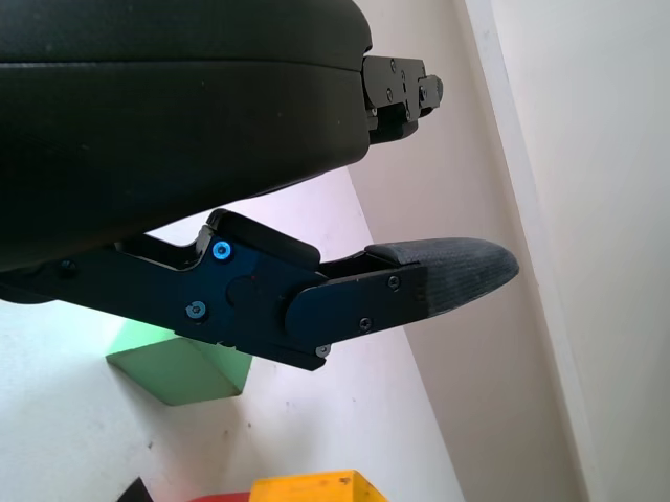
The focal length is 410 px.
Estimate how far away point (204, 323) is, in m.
0.082
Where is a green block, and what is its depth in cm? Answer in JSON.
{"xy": [178, 366], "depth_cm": 17.2}
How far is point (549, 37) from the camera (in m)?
0.510
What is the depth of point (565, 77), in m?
0.520
